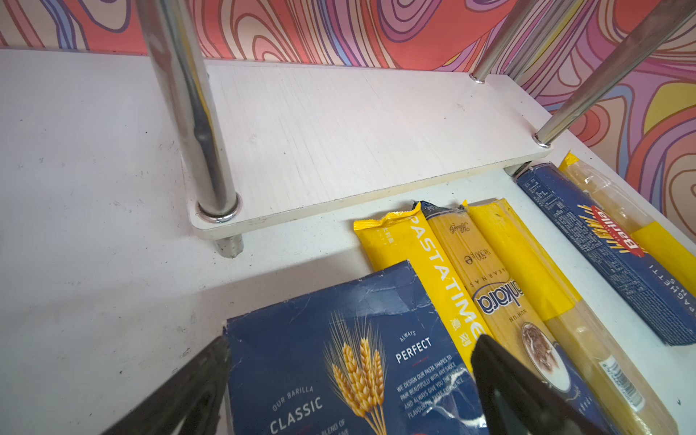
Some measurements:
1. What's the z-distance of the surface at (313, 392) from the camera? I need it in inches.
I'd estimate 5.4 in.
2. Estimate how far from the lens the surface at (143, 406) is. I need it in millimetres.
That's 64 mm.
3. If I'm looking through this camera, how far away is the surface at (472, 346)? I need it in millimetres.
It's roughly 213 mm from the lens.
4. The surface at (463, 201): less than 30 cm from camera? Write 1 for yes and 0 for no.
0
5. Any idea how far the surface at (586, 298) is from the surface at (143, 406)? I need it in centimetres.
Looks like 45.3 cm.
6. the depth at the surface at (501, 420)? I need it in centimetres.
Approximately 8.0 cm.
